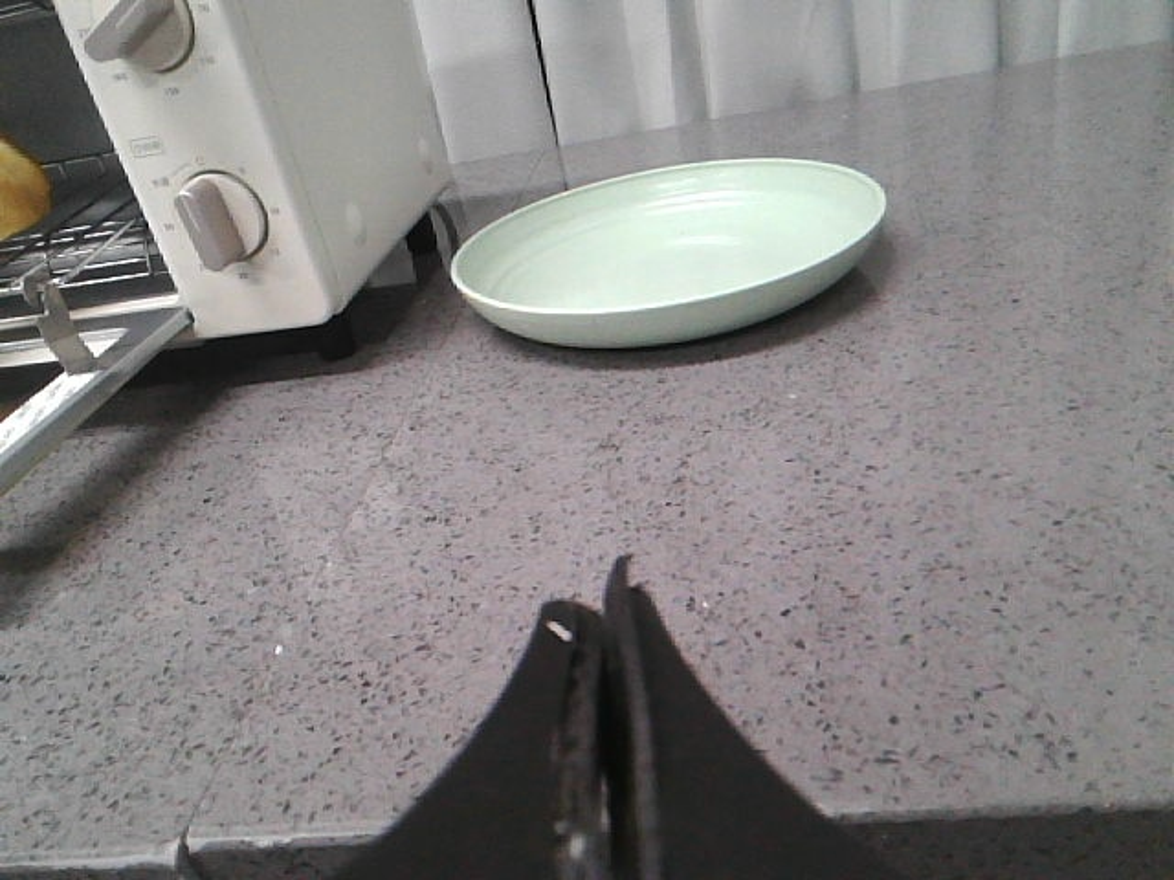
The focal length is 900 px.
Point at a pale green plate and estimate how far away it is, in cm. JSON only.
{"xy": [683, 252], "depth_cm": 45.1}
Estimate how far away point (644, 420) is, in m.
0.32
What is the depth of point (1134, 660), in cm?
19.1
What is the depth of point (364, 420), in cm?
35.9
